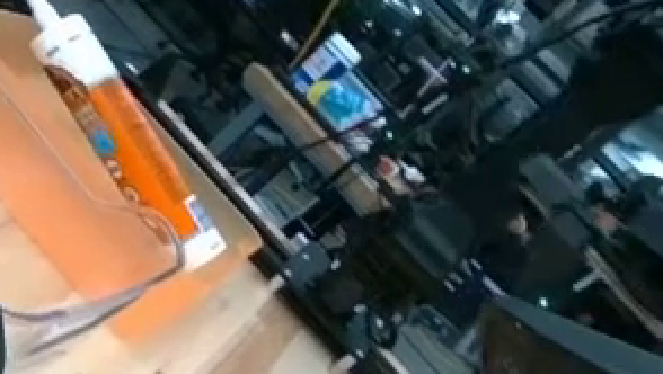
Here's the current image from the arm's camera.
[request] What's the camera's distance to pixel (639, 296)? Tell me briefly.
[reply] Pixel (639, 296) is at a depth of 43.5 centimetres.
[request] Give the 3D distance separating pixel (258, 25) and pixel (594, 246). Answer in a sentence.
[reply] A string stretched from pixel (258, 25) to pixel (594, 246) would measure 337.9 centimetres.
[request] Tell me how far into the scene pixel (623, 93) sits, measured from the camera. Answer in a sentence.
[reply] From the viewpoint of this photo, pixel (623, 93) is 68.2 centimetres away.
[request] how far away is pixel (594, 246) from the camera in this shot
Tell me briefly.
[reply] By my estimate, pixel (594, 246) is 45.2 centimetres from the camera.
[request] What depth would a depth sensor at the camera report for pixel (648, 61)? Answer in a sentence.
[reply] Seen from the camera, pixel (648, 61) lies at a depth of 66.9 centimetres.
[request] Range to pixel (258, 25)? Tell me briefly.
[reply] In camera coordinates, pixel (258, 25) has a depth of 368.3 centimetres.
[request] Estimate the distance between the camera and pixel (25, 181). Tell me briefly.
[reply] The camera's distance to pixel (25, 181) comes out to 45.5 centimetres.
